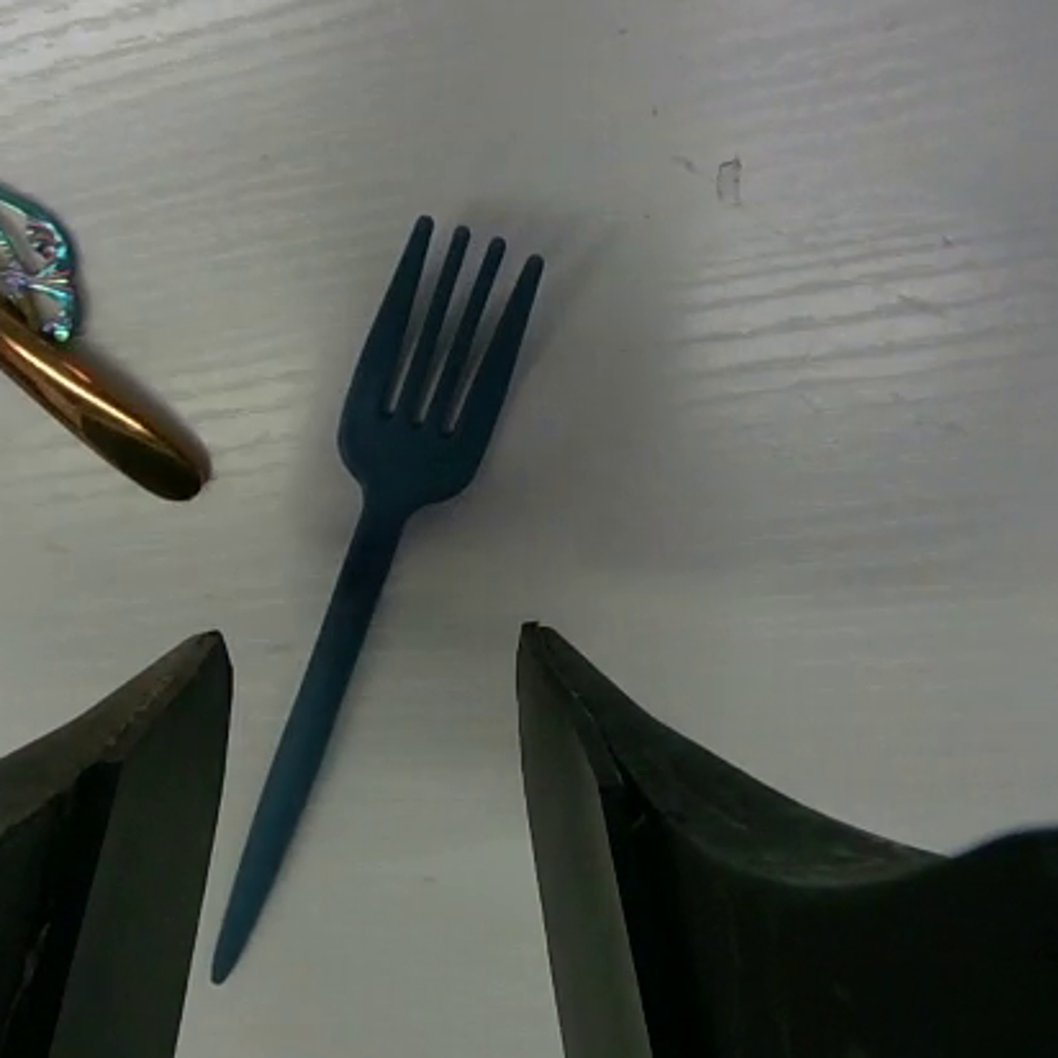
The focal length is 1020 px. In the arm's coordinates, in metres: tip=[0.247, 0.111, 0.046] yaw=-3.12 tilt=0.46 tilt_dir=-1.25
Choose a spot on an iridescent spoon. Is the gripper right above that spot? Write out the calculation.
Iridescent spoon: pixel (24, 255)
Going straight down, the gripper lands at: (399, 569)
Offset right in the picture ≈ -0.056 m
Offset up in the picture ≈ 0.052 m
Picture right, in the arm's axes = (cos(yaw), sin(yaw)) = (cos(-3.12), sin(-3.12)) = (-1.000, -0.022)
Picture up, in the arm's axes = (-sin(yaw), cos(yaw)) = (0.022, -1.000)
Move = offset right · picture right + offset up · picture up = -0.056 · (-1.000, -0.022) + 0.052 · (0.022, -1.000) = (0.057, -0.051) m
New position = tip + move = (0.247, 0.111) + (0.057, -0.051) = (0.304, 0.060) m
Distance to move = √(0.057² + (-0.051)²) = 0.076 m
Lined up (within 0.02 m)? 0.076 ≥ 0.02, so no
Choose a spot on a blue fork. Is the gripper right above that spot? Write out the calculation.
Blue fork: pixel (412, 445)
Going straight down, the gripper lands at: (399, 569)
Offset right in the picture ≈ 0.004 m
Offset up in the picture ≈ 0.024 m
Picture right, in the arm's axes = (cos(yaw), sin(yaw)) = (cos(-3.12), sin(-3.12)) = (-1.000, -0.022)
Picture up, in the arm's axes = (-sin(yaw), cos(yaw)) = (0.022, -1.000)
Move = offset right · picture right + offset up · picture up = 0.004 · (-1.000, -0.022) + 0.024 · (0.022, -1.000) = (-0.003, -0.024) m
New position = tip + move = (0.247, 0.111) + (-0.003, -0.024) = (0.244, 0.087) m
Distance to move = √((-0.003)² + (-0.024)²) = 0.024 m
Lined up (within 0.02 m)? 0.024 ≥ 0.02, so no
